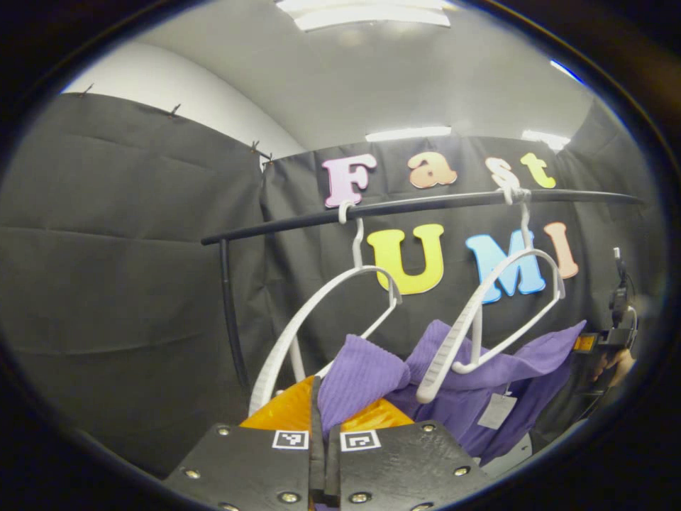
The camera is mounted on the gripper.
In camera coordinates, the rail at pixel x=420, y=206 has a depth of 253 millimetres.
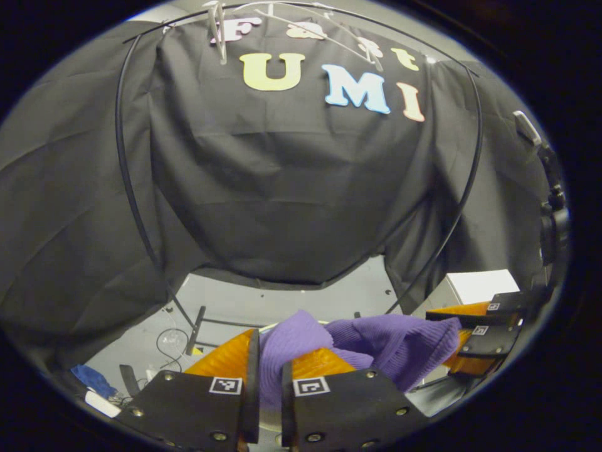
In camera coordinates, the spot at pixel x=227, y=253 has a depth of 1057 millimetres.
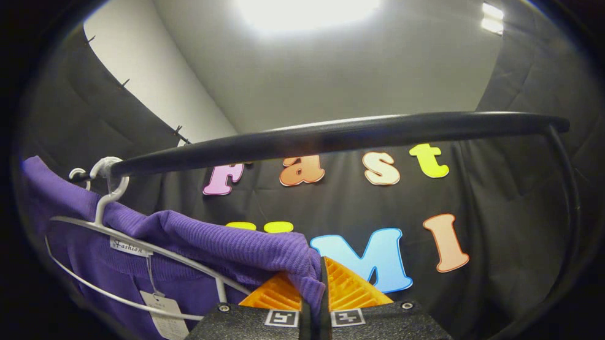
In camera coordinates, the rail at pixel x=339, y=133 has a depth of 90 millimetres.
